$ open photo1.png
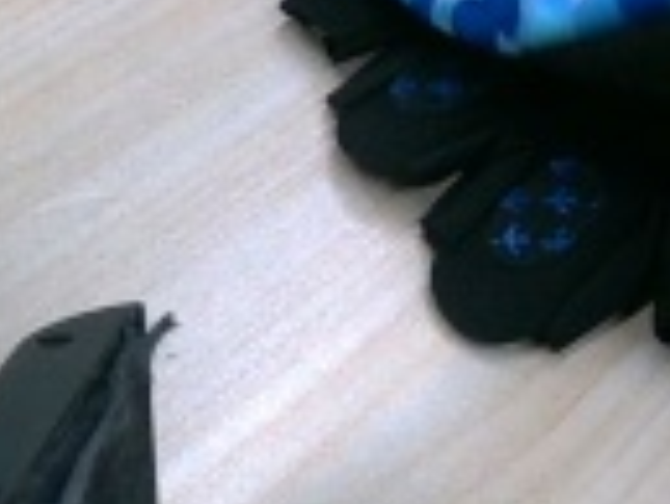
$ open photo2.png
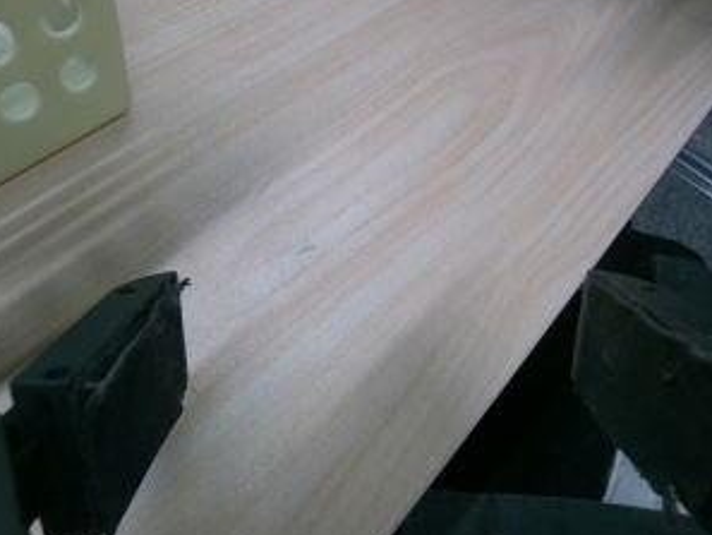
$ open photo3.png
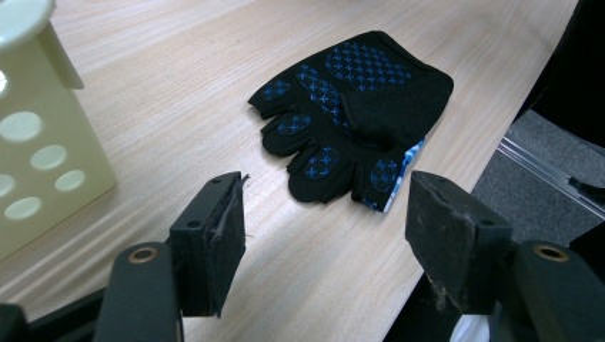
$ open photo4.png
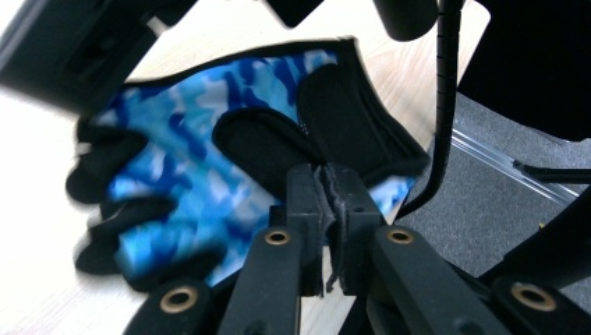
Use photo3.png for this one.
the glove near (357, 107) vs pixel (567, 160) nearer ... The glove near (357, 107).
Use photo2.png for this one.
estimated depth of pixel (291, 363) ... 0.118 metres.
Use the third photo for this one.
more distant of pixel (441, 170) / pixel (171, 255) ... Pixel (441, 170).
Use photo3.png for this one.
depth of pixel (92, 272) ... 0.112 metres.
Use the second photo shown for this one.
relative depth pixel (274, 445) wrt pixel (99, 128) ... -0.029 metres.
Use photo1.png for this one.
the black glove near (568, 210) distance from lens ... 0.158 metres.
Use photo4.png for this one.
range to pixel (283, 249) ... 0.066 metres.
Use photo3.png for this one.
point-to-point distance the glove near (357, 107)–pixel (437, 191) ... 0.089 metres.
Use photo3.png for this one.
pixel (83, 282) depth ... 0.110 metres.
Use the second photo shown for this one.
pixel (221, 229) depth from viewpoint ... 0.130 metres.
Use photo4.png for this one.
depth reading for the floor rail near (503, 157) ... 1.147 metres.
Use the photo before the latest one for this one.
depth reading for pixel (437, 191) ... 0.083 metres.
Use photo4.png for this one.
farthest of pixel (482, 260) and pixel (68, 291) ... Pixel (482, 260).
